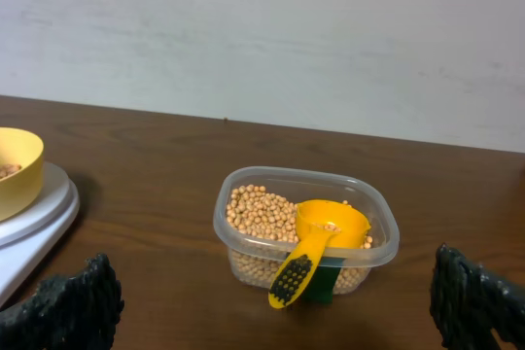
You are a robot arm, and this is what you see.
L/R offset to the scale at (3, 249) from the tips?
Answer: About 8.8 in to the left, I think.
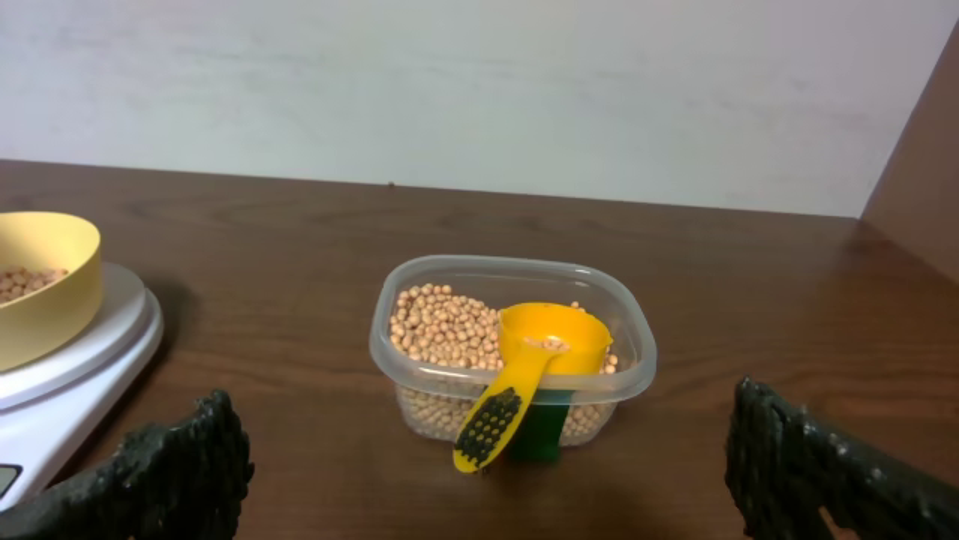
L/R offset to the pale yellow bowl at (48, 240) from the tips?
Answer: About 10.8 in to the left, I think.
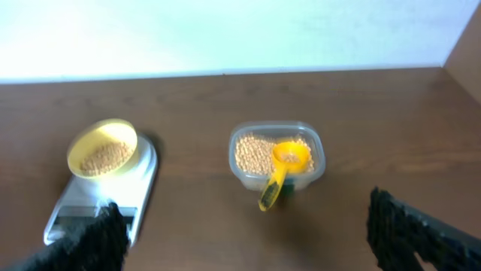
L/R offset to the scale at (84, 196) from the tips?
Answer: About 10.8 in to the left, I think.
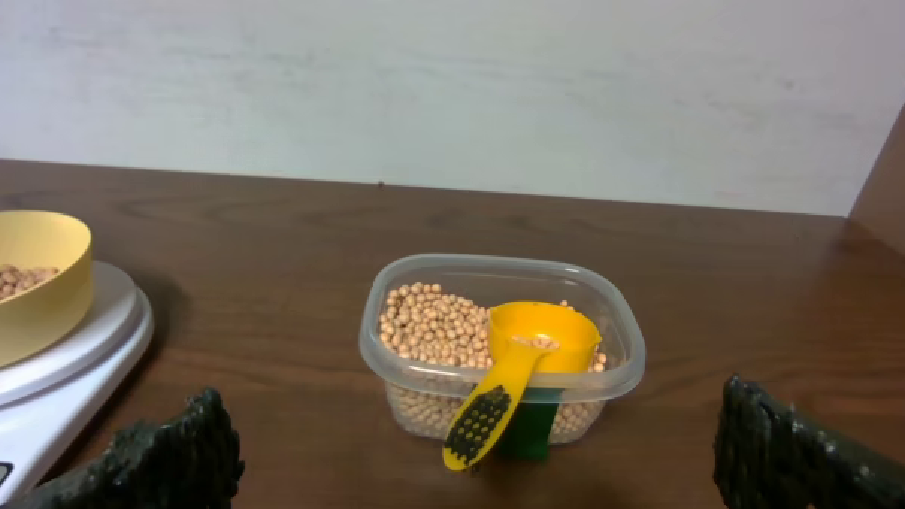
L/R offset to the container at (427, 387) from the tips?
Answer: About 0.7 in to the left, I think.
